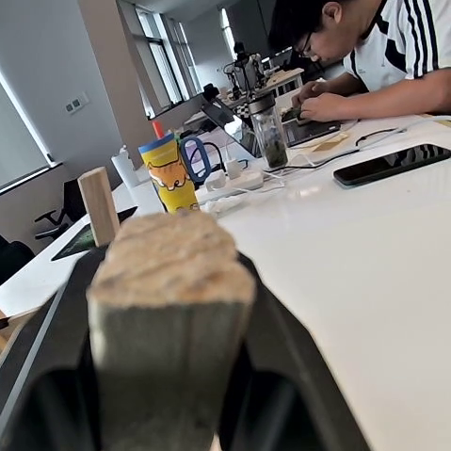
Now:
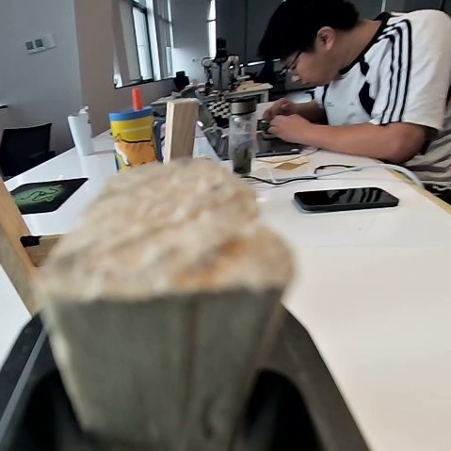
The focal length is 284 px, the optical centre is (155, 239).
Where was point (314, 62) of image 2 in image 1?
[327, 38]
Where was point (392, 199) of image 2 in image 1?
[443, 151]
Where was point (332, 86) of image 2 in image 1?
[358, 53]
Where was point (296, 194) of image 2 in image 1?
[335, 172]
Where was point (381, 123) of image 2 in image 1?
[417, 76]
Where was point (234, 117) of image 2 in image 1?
[255, 116]
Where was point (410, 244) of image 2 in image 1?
out of view
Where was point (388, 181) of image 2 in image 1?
[438, 133]
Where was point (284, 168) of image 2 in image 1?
[323, 149]
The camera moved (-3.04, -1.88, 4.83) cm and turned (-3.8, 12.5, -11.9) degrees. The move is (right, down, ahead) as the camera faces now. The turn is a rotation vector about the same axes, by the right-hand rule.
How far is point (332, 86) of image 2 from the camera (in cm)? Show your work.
In image 1: (358, 53)
Lens distortion: small
Without the rotation = (358, 53) rotated by (3.8, -12.5, 11.9) degrees = (313, 88)
Parallax in x = 313 - 332 = -19 px
Pixels from centre = 313 - 155 = 158 px
Depth = (focal length * move right - pixels from centre * move ahead) / parallax = (284 * (-3.04) - 158 * 4.83) / (-19) = (-863.36 - 763.14) / (-19) = -1626.5 / (-19) = 85.6 cm
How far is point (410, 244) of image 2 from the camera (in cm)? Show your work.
In image 1: out of view, so can't triangulate
Estimated depth: about 39.1 cm
